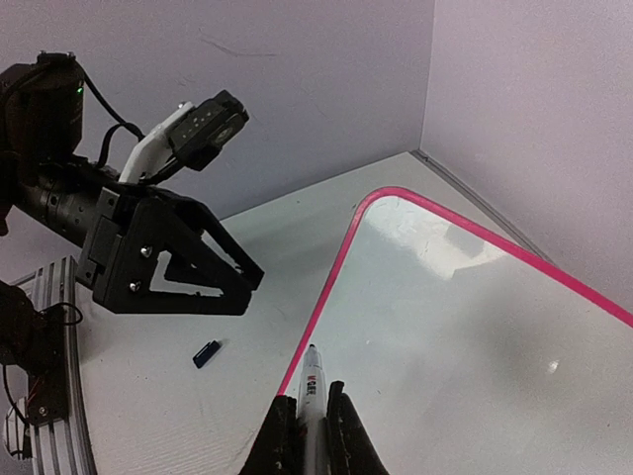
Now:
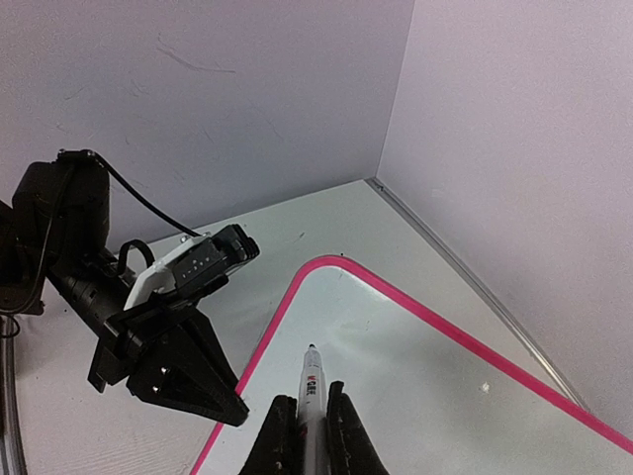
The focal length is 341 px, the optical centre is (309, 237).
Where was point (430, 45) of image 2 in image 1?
[457, 14]
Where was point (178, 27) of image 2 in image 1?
[217, 17]
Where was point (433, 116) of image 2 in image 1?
[468, 82]
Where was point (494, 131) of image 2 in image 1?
[528, 90]
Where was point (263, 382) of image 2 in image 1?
[333, 321]
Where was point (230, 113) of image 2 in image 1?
[275, 94]
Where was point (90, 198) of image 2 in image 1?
moved
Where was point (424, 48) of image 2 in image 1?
[452, 18]
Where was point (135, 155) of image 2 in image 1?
hidden
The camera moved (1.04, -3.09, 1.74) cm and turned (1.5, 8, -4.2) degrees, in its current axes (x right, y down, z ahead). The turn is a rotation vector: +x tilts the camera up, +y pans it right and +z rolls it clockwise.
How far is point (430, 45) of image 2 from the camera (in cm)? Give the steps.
Same point in image 1: (457, 14)
Lens distortion: too large to triangulate
Estimated depth ≈ 49.0 cm
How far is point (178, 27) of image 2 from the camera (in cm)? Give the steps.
Same point in image 1: (217, 17)
Lens distortion: too large to triangulate
Estimated depth ≈ 35.5 cm
